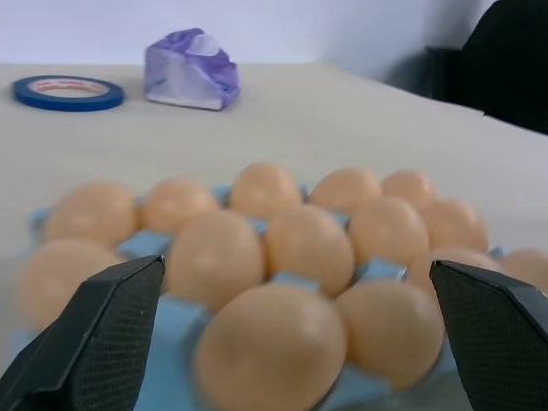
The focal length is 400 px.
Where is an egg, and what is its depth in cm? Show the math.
Pixel: (269, 357)
Edge pixels: (211, 321), (329, 390)
Apparent span = sqrt((329 - 211)**2 + (390 - 321)**2) = 137 px
Actual span ~ 4.0 cm
Depth = focal length * actual span / apparent span = 400 * 4.0 / 137 = 11.7 cm
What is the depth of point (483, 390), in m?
0.08
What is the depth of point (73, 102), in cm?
39.8
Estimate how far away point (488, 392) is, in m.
0.08
